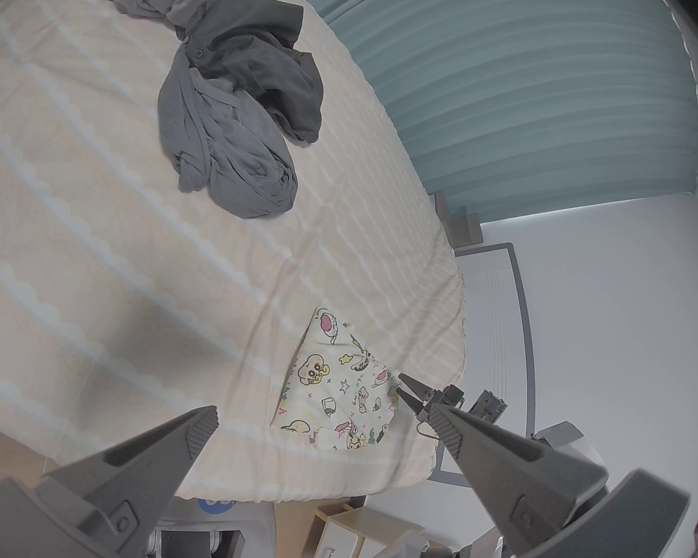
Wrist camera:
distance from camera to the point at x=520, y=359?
99.3 cm.
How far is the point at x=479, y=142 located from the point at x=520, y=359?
Roughly 131.1 cm.
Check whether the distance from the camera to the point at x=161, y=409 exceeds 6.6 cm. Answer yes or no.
Yes.
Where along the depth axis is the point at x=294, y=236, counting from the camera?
Roughly 35.1 cm.
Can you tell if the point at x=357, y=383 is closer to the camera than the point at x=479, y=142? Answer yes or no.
Yes.
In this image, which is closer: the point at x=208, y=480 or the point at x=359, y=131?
That's the point at x=208, y=480.
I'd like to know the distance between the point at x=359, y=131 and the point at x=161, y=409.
About 82.0 cm, straight-line.
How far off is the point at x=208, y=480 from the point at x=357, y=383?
Straight line: 27.9 cm.
